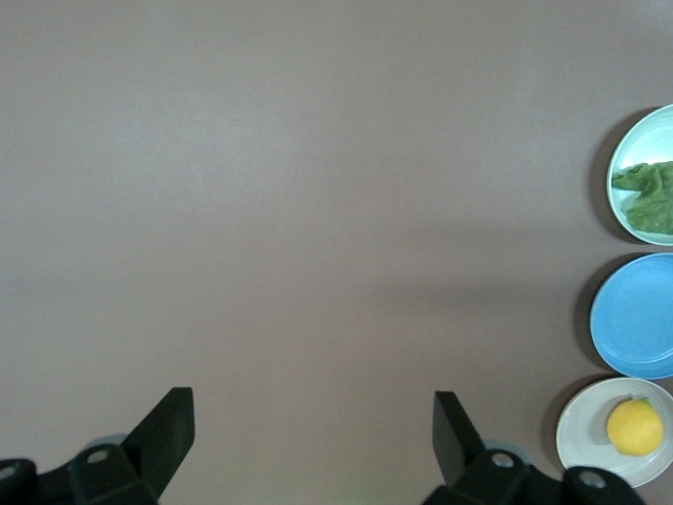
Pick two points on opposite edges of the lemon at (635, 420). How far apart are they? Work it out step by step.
Physical span ≈ 8.2 cm
Endpoints: (635, 399), (635, 455)
Span in pixels = 455 − 399 = 56 px
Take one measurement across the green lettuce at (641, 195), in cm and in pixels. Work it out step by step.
Physical span ≈ 9.7 cm
Endpoints: (641, 163), (641, 230)
Span in pixels = 230 − 163 = 67 px
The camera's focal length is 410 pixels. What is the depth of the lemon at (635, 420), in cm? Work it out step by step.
Distance from the camera = focal length × physical span ÷ span in pixels = 410 × 8.2 ÷ 56 = 60.0 cm
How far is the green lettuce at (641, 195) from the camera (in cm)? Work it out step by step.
Distance from the camera = focal length × physical span ÷ span in pixels = 410 × 9.7 ÷ 67 = 59.4 cm
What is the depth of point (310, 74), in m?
0.571
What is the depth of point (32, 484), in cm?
9.8
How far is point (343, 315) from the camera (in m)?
0.631
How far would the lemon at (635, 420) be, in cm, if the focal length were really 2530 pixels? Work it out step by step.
Distance from the camera = focal length × physical span ÷ span in pixels = 2530 × 8.2 ÷ 56 = 370.5 cm
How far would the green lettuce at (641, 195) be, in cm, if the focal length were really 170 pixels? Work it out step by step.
Distance from the camera = focal length × physical span ÷ span in pixels = 170 × 9.7 ÷ 67 = 24.6 cm
